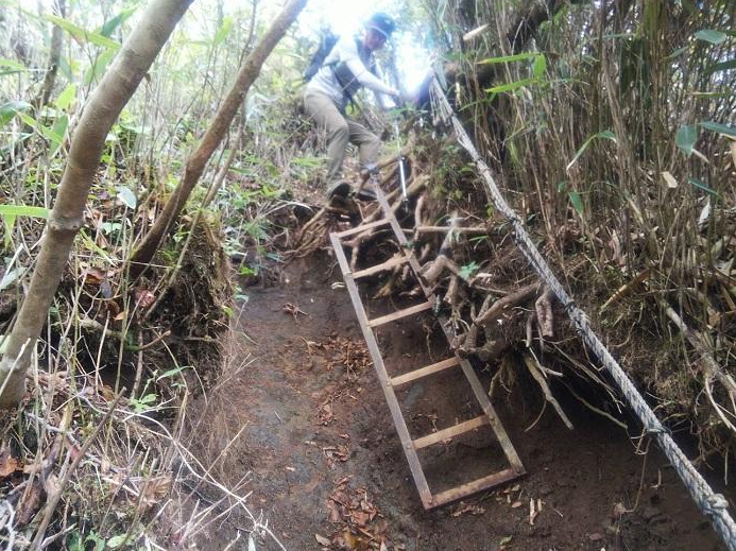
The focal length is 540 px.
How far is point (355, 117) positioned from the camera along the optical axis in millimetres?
5201

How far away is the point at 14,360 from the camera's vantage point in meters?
1.32

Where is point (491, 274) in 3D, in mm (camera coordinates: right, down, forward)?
(647, -6, 2861)

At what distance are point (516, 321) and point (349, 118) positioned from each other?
2.91 metres

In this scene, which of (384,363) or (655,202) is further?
(384,363)

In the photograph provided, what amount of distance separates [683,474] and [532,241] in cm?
120

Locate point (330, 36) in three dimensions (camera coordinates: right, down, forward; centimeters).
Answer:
(-31, -200, 456)

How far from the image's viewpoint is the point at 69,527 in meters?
1.41

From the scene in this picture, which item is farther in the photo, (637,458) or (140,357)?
(637,458)

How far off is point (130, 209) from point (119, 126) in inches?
17.2

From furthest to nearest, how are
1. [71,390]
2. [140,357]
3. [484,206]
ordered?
[484,206], [140,357], [71,390]

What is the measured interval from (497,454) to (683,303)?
61.0 inches

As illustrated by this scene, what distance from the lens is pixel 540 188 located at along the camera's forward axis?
7.59 feet

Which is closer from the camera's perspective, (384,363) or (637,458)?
(637,458)

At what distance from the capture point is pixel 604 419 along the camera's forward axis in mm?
2713

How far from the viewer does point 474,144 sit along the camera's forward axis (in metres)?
3.11

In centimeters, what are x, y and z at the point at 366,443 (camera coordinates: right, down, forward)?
(-1, 100, 326)

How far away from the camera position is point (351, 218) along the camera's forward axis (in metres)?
4.62

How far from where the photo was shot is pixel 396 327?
12.6 ft

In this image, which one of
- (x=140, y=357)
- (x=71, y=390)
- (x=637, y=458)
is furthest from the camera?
(x=637, y=458)

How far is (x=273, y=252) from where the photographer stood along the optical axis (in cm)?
444

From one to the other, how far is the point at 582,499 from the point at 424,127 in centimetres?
263

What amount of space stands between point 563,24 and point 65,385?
7.01 ft
